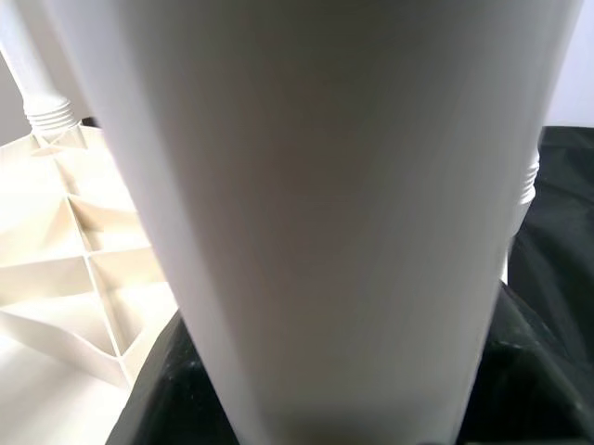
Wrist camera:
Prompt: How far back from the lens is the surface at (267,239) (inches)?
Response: 2.0 in

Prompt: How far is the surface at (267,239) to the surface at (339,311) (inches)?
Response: 0.6 in

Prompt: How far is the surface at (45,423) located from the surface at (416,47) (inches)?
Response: 9.2 in

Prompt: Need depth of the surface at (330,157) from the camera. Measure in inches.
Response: 1.8 in

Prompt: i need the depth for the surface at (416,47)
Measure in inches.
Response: 1.7 in

